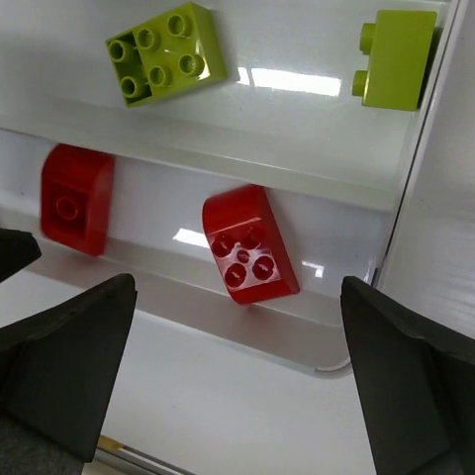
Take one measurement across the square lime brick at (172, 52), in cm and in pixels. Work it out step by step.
True size ≈ 5.0 cm
Edge pixels: (115, 70), (218, 38)
Size in pixels = √((218 − 115)² + (70 − 38)²) = 108 px
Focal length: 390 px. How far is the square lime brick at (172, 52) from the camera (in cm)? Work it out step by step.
Distance from the camera = focal length × true size ÷ size in pixels = 390 × 5.0 ÷ 108 = 18.1 cm
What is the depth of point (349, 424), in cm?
23.2
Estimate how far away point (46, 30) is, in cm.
20.6
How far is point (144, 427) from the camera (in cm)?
29.5
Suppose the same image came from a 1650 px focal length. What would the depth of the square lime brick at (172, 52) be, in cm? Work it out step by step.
Distance from the camera = focal length × true size ÷ size in pixels = 1650 × 5.0 ÷ 108 = 76.4 cm
